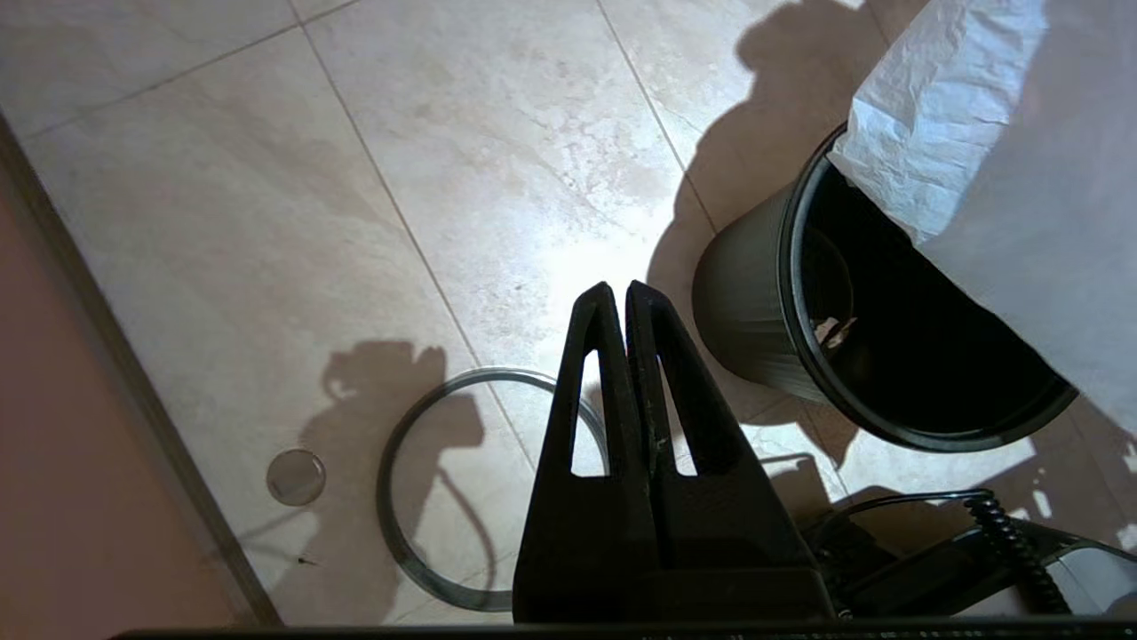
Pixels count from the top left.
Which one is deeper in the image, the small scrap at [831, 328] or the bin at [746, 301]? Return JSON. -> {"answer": "small scrap"}
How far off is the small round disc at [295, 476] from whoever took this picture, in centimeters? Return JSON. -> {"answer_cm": 61.1}
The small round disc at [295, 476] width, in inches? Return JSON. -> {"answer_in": 2.4}
